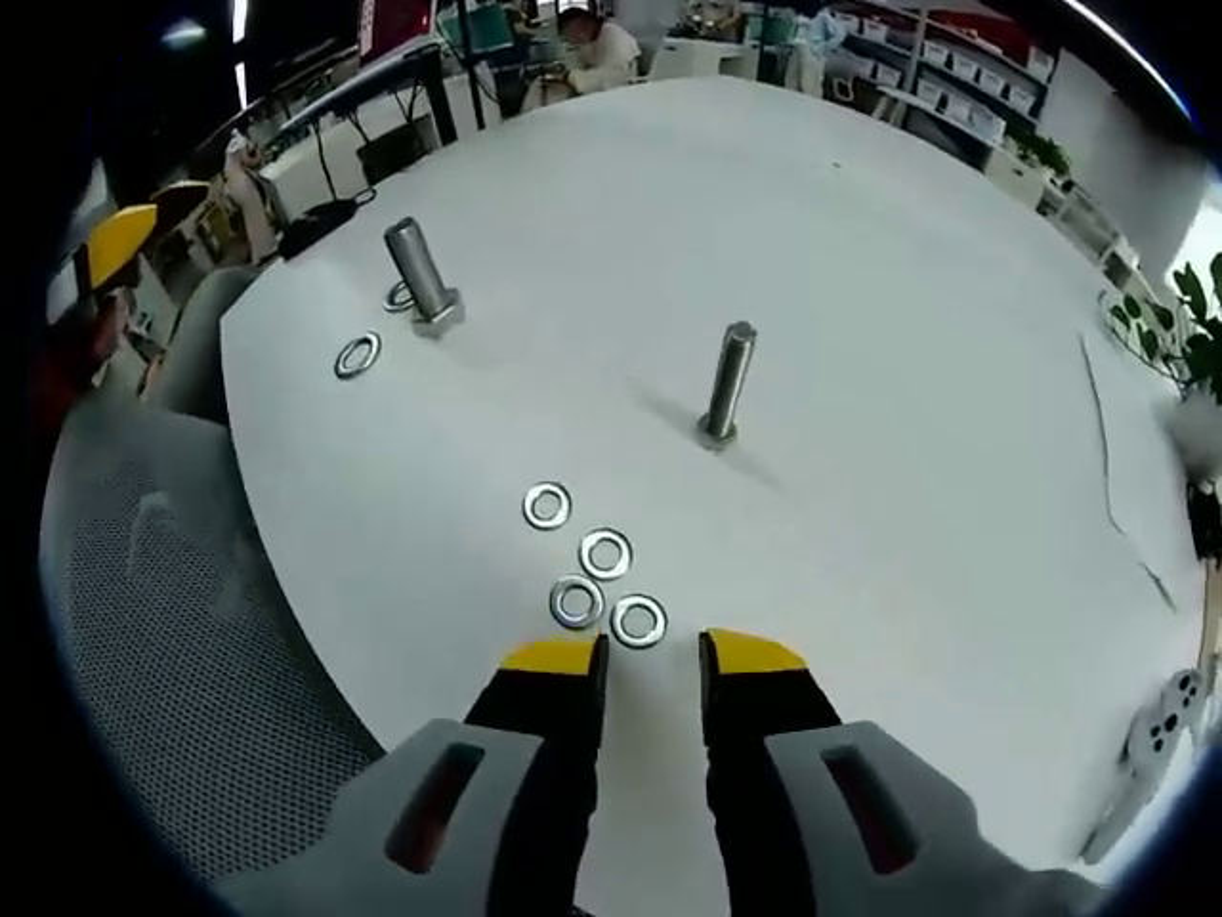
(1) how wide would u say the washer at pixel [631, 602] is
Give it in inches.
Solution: Around 0.7 inches across.
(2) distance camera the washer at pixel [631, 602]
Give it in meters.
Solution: It's roughly 0.134 meters from the lens.
